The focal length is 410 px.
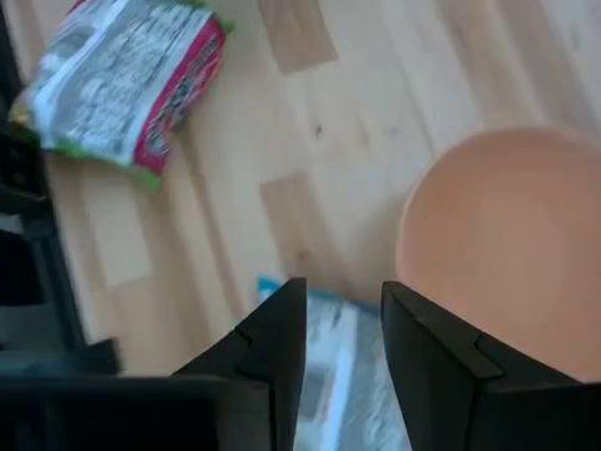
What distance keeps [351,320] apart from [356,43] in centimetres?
21.0

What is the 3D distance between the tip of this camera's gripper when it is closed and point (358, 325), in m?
0.136

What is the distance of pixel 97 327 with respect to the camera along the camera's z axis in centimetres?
27.9

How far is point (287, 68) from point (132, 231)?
6.53 inches

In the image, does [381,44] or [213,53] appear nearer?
[213,53]

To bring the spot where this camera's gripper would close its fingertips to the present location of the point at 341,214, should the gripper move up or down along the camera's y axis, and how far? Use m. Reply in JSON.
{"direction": "up", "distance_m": 0.027}

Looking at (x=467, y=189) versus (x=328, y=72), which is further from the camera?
(x=328, y=72)

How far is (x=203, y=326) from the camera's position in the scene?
0.279 m

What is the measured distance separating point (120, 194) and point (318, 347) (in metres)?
0.178

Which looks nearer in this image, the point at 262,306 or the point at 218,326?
the point at 262,306

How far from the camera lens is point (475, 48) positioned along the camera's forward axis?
1.021ft

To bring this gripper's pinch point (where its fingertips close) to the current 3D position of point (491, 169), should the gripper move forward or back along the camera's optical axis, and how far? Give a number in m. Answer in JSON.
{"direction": "forward", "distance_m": 0.138}

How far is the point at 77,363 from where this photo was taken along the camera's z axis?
0.874 feet

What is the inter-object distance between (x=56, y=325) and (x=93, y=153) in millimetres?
121

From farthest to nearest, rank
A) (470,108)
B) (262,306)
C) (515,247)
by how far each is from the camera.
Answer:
(470,108) > (515,247) > (262,306)

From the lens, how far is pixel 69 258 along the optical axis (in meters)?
0.286

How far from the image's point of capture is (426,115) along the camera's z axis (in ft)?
0.993

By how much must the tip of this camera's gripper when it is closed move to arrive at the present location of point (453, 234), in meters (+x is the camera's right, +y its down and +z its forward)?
(0.090, -0.013, 0.161)

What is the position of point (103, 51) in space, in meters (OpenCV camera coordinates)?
(-0.124, -0.110, 0.258)

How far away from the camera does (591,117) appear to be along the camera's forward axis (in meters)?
0.302

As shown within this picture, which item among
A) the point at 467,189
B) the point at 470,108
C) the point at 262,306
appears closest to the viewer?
the point at 262,306

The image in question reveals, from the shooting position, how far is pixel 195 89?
28.5 centimetres

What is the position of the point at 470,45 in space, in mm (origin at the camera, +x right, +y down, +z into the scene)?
(132, -140, 312)

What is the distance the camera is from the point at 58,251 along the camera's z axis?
28.7 centimetres

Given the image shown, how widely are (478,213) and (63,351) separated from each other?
0.973 ft

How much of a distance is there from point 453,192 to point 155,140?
0.621 feet

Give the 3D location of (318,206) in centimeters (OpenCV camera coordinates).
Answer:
(1.3, -1.4, 29.2)
